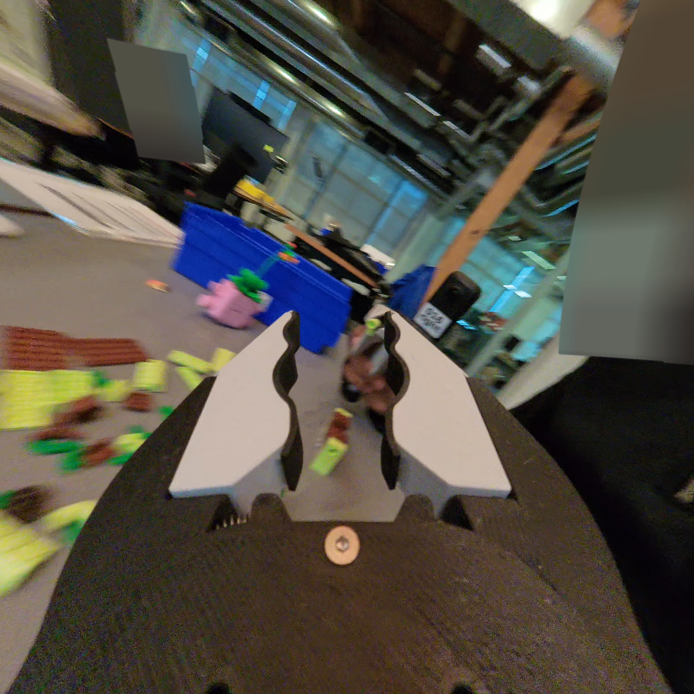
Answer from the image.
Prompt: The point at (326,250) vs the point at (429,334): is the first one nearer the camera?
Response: no

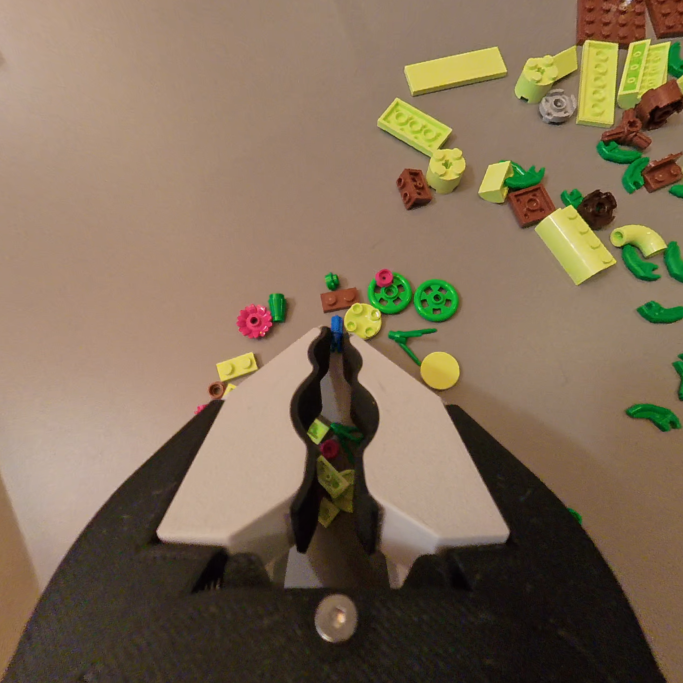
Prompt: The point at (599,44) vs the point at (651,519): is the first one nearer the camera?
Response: no

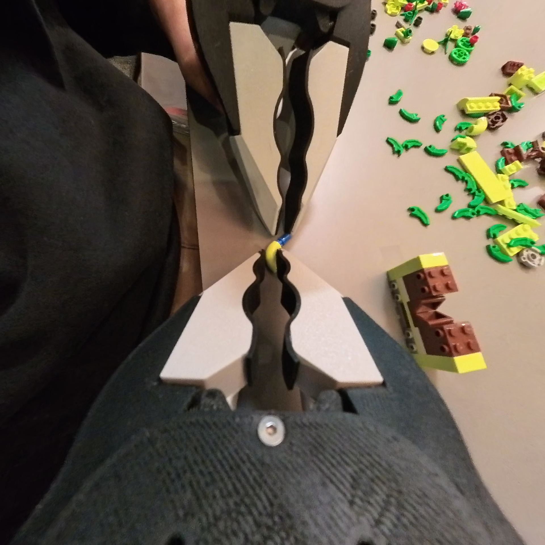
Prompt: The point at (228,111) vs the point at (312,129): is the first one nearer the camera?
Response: yes

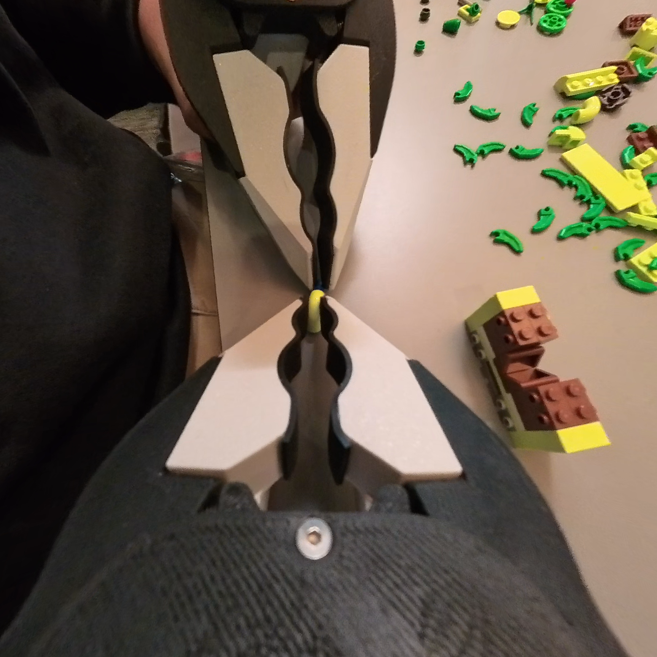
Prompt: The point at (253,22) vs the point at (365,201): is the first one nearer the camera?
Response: yes

